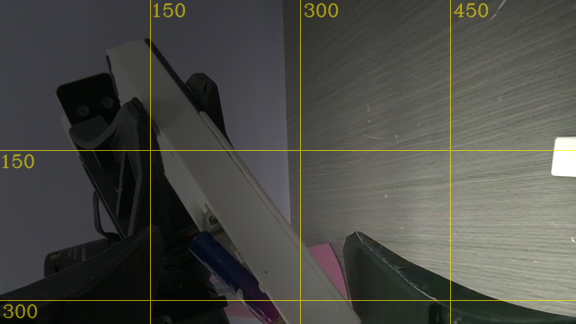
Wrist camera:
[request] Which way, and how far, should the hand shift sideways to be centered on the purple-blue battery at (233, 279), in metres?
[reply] About 0.006 m to the left.
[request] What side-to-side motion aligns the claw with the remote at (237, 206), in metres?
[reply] That's 0.005 m to the left.
